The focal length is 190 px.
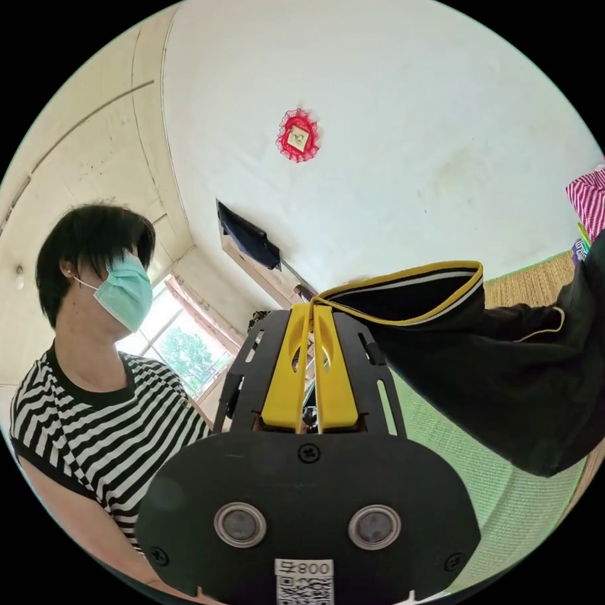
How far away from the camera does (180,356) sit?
3.729 meters

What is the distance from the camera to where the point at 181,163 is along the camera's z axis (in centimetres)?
181.1

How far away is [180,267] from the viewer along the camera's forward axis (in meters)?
3.991

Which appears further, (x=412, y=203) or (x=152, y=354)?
(x=152, y=354)

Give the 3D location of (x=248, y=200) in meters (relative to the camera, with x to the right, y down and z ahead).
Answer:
(-0.535, -1.008, 1.655)

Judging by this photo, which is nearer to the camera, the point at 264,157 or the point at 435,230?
the point at 435,230

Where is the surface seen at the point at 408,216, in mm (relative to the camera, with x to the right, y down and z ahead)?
(572, -471, 859)

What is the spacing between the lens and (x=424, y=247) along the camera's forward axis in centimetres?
91.1

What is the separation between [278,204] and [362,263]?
0.855 m

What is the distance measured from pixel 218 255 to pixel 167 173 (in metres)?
1.865

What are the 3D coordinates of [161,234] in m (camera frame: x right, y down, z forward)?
(-2.799, -1.370, 2.929)

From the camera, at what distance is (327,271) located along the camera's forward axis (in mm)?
1721

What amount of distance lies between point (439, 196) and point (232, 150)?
5.203 feet

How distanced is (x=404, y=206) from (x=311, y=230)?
787 mm

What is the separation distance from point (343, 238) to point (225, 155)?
133.3 centimetres

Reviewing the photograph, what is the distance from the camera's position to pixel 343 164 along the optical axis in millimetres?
868

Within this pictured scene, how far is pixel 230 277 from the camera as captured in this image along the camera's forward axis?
13.380 feet

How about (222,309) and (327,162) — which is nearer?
(327,162)

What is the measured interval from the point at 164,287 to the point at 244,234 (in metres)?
3.421

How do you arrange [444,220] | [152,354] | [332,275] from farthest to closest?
[152,354] > [332,275] > [444,220]

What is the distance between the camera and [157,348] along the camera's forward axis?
3.566 metres

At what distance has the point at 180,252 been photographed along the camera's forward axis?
12.885ft

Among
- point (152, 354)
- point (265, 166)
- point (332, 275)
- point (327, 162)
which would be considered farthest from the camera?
point (152, 354)
